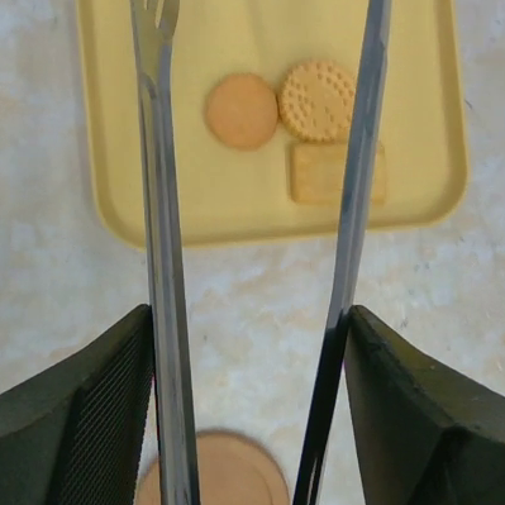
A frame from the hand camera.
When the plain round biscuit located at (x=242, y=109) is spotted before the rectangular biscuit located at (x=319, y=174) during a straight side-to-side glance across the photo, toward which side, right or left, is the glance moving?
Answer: right
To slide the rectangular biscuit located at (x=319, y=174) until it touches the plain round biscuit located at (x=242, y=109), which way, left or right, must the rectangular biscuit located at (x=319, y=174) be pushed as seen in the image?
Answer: left
